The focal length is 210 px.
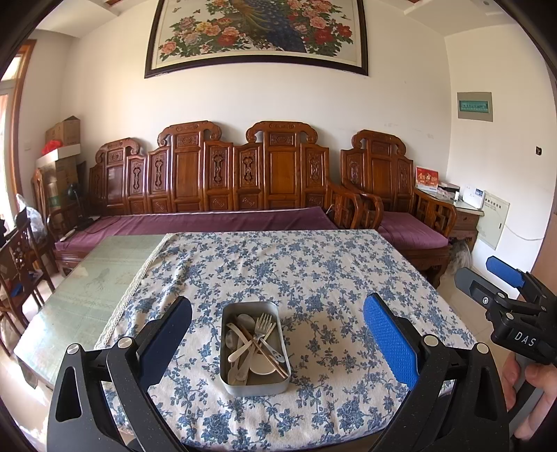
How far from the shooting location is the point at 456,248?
1375mm

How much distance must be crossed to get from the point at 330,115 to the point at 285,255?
1256 millimetres

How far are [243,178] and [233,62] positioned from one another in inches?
37.00

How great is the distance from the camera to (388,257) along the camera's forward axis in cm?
76.2

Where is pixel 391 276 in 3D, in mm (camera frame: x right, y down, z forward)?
(385, 135, 645)

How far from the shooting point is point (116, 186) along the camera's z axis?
1407mm

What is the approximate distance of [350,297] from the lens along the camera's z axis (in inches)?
22.21

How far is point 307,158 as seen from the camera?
149.3 cm

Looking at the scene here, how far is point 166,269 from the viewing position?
65.1cm

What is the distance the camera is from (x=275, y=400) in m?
0.303

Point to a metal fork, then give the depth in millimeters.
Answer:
[263, 326], 452 millimeters

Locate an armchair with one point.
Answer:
(394, 209)

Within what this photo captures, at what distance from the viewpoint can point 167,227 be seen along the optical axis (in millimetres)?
1238

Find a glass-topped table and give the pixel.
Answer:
[87, 288]

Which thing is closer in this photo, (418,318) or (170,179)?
(418,318)

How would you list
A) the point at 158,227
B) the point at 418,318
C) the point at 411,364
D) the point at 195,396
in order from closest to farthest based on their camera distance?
the point at 411,364
the point at 195,396
the point at 418,318
the point at 158,227

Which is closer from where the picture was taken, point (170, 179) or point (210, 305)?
point (210, 305)

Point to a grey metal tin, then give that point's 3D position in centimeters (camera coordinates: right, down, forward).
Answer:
(253,348), at (-4.9, 22.6, 39.0)

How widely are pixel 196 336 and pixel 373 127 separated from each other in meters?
1.818

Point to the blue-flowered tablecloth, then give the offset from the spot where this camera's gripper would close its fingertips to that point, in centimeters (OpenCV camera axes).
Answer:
(313, 271), offset (11.5, 7.6, 55.0)

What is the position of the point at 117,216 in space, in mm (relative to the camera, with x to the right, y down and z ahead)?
(-1346, -174, 1419)

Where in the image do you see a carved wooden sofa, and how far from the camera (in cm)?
(216, 187), 149.1 cm

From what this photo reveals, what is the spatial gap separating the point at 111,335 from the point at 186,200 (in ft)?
4.137
